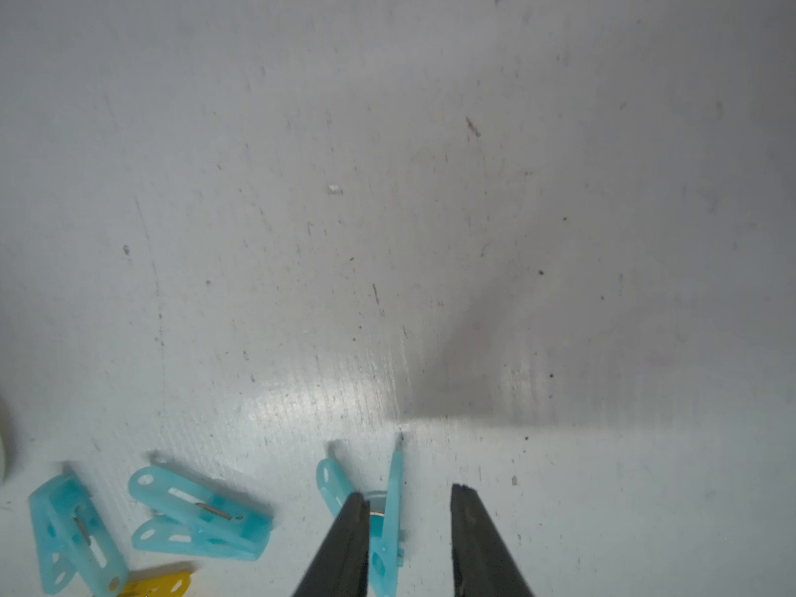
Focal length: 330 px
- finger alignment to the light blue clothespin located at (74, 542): Left: 0.127 m, down: 0.054 m.
